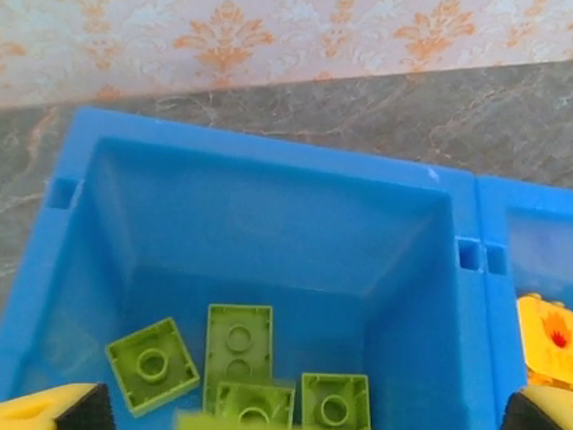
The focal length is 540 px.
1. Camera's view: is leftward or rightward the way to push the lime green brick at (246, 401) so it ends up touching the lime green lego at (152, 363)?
leftward
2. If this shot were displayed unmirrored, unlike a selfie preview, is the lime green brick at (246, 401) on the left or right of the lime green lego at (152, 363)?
right
